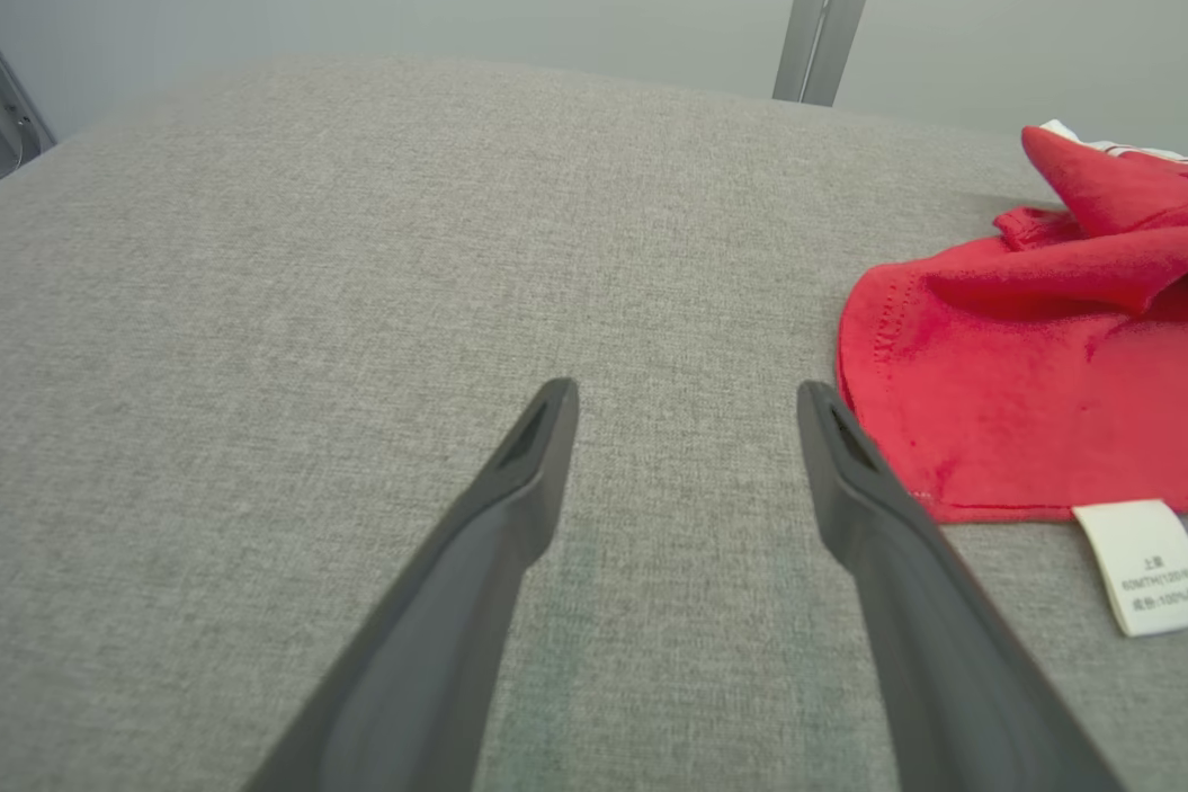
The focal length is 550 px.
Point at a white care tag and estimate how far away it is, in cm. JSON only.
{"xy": [1152, 574], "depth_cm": 13.0}
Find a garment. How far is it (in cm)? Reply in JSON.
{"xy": [1123, 354], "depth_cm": 18.4}
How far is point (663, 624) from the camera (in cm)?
11.9
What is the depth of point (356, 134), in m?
0.25
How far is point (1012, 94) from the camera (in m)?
0.61
